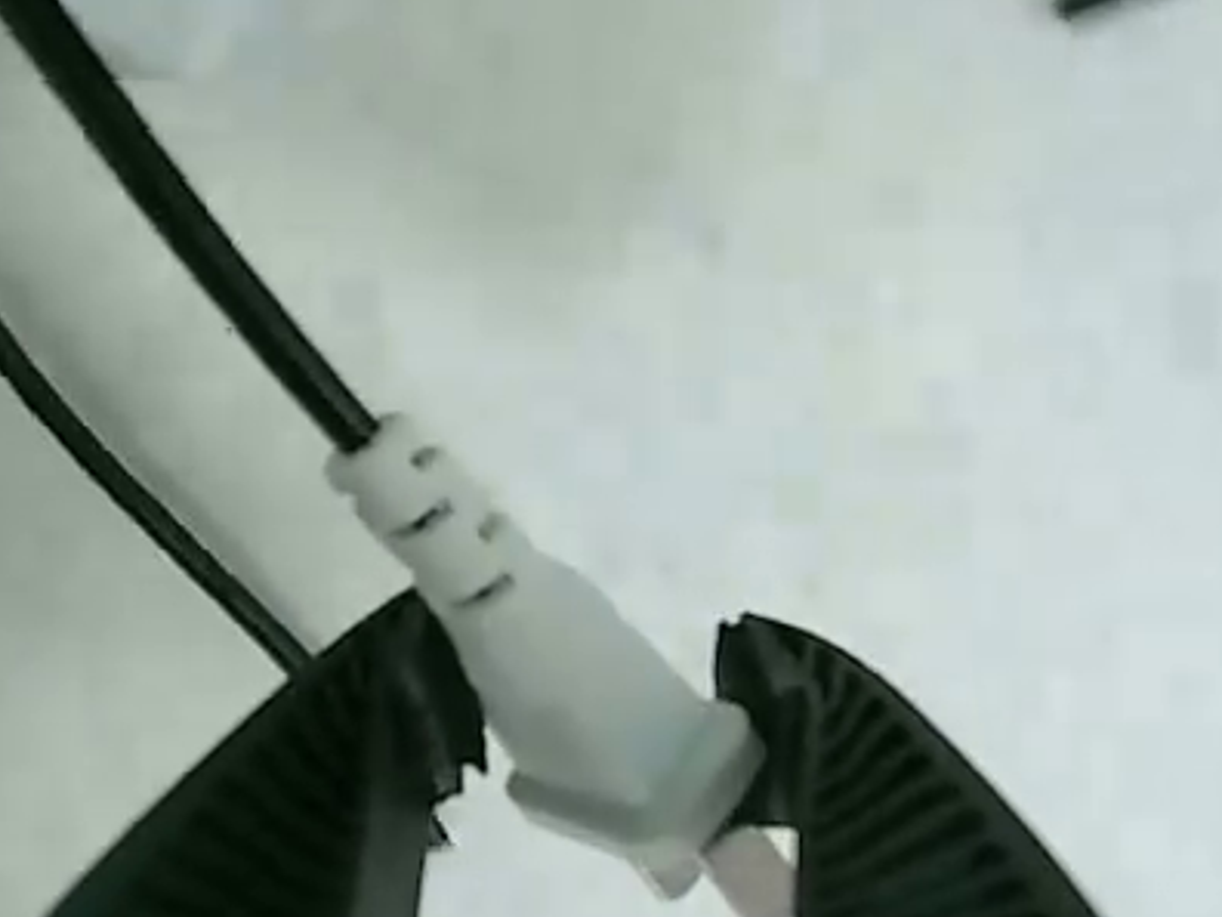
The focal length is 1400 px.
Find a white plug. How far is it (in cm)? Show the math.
Pixel: (637, 767)
Edges: (507, 748), (621, 618)
Span in pixels = √((621 − 507)² + (748 − 618)²) = 173 px
Real span ≈ 1.5 cm
Depth = focal length × real span / span in pixels = 1400 × 1.5 / 173 = 12.1 cm
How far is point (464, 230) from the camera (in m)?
0.15
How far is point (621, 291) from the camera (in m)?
0.16
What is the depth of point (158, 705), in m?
0.18
